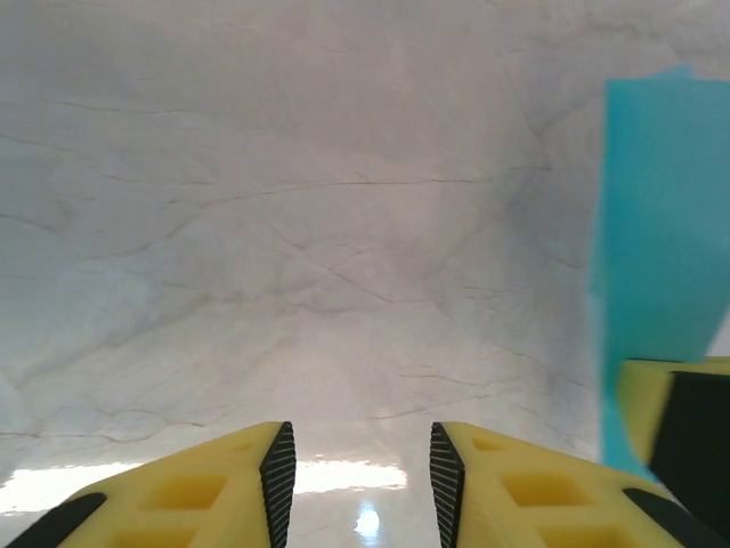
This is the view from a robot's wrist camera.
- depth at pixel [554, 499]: 0.069 m
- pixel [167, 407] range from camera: 0.160 m
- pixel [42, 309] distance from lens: 0.146 m
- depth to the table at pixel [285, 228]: 0.174 m
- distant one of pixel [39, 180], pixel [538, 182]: Pixel [538, 182]
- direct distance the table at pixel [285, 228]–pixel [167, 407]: 0.078 m
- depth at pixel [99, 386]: 0.152 m
